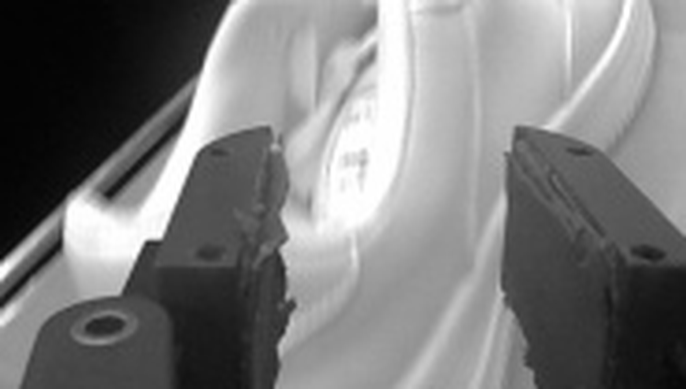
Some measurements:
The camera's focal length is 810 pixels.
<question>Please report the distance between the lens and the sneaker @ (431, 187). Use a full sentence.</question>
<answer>The camera sees the sneaker @ (431, 187) at a depth of 179 mm.</answer>
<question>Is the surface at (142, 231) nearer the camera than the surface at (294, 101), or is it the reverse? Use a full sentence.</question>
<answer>For the surface at (142, 231) versus the surface at (294, 101), closer to the camera is the surface at (142, 231).</answer>
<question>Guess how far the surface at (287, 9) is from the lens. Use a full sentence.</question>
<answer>The surface at (287, 9) sits 232 mm from the camera.</answer>
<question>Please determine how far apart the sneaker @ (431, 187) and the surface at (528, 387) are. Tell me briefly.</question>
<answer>Straight-line distance, the sneaker @ (431, 187) to the surface at (528, 387): 70 mm.</answer>
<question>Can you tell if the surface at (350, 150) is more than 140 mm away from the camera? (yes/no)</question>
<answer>Yes</answer>
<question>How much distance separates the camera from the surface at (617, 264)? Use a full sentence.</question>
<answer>In camera coordinates, the surface at (617, 264) has a depth of 75 mm.</answer>
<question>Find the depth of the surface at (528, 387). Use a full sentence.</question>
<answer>The z-distance from the camera to the surface at (528, 387) is 216 mm.</answer>
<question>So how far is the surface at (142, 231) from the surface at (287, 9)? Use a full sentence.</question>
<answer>From the surface at (142, 231) to the surface at (287, 9) it is 102 mm.</answer>
